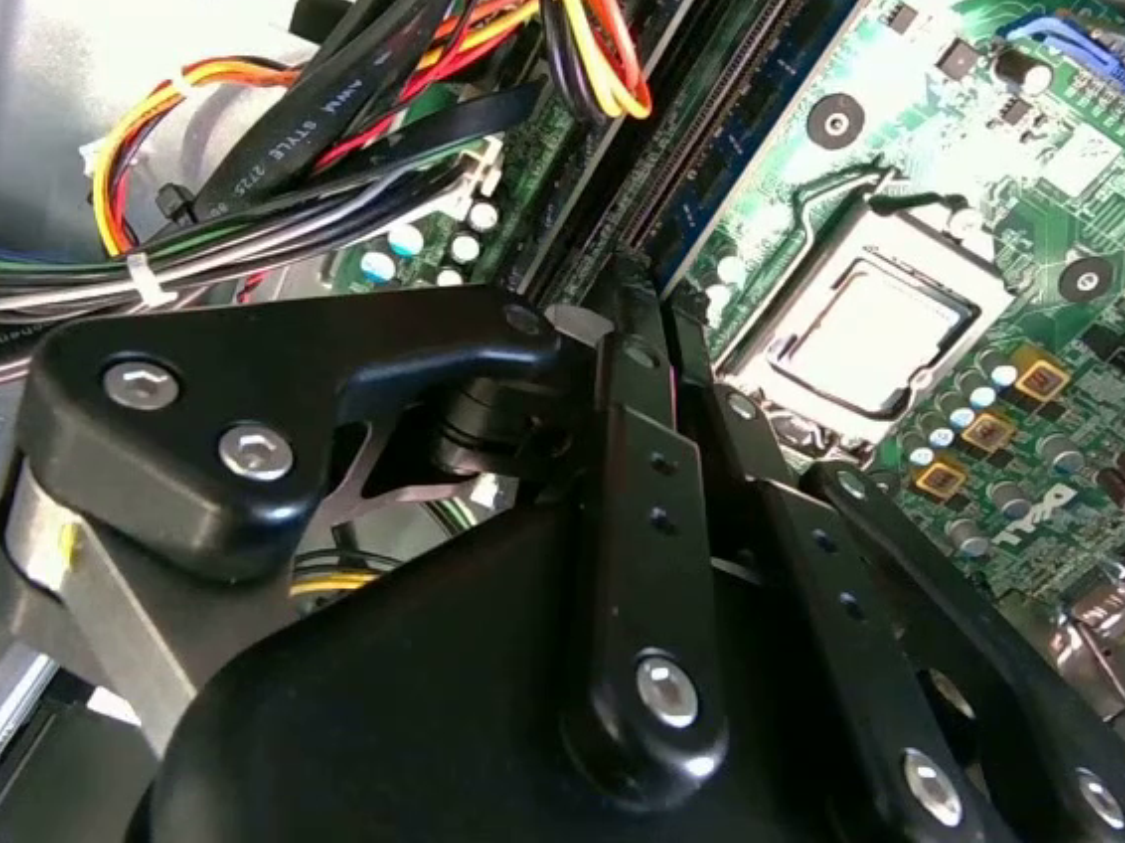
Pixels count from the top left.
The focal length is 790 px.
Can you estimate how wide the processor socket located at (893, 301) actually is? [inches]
2.1

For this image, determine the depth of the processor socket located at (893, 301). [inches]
7.1

